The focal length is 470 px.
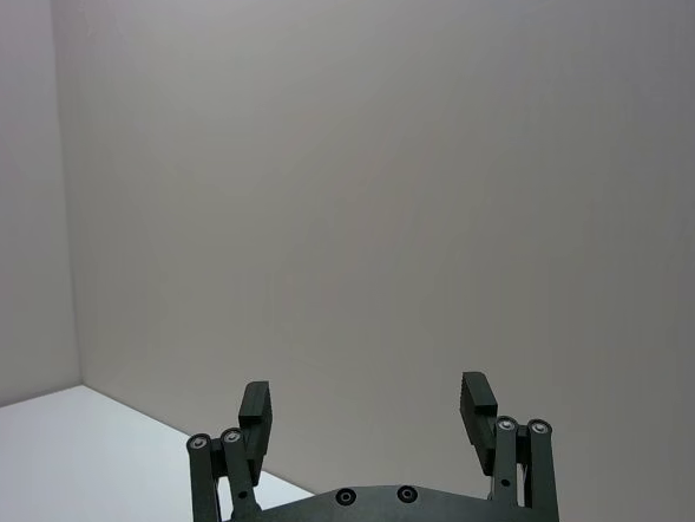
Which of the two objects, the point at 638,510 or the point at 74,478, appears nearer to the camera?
the point at 638,510

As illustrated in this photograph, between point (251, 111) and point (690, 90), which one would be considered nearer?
point (690, 90)

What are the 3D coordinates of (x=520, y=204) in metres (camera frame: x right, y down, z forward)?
(0.137, -0.044, 0.361)

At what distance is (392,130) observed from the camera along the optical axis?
0.408m

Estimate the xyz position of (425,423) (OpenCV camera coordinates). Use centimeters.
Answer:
(7.4, 15.3, 43.7)

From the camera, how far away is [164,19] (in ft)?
1.779

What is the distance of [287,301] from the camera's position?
505mm

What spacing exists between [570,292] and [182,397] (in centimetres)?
48.3

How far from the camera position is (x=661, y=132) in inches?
11.97

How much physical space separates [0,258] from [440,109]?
2.004 ft

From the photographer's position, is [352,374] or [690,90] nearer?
[690,90]

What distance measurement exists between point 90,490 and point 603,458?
18.96 inches

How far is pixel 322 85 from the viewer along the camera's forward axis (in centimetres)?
43.8

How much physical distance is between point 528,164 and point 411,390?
0.759ft

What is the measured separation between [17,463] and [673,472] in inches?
24.72

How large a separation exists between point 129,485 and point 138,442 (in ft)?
0.242

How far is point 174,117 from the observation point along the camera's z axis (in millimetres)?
559

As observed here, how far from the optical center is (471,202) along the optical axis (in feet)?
1.249

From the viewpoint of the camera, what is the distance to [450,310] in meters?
0.409

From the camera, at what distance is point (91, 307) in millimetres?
711

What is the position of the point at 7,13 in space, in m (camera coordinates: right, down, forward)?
(-0.447, -0.326, 0.613)
